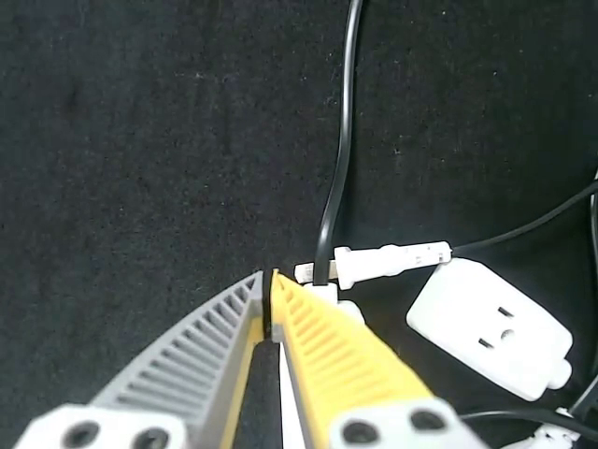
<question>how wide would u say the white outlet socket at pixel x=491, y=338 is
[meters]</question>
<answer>It's about 0.029 m across.</answer>
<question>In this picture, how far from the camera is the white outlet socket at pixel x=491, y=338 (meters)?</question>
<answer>It's about 0.135 m away.</answer>
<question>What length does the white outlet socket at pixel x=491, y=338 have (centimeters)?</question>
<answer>About 5.7 cm, I think.</answer>
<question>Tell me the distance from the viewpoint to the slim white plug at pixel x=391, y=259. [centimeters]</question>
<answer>14.2 cm or so.</answer>
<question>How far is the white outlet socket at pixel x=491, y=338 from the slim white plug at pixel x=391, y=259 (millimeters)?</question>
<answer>roughly 39 mm</answer>
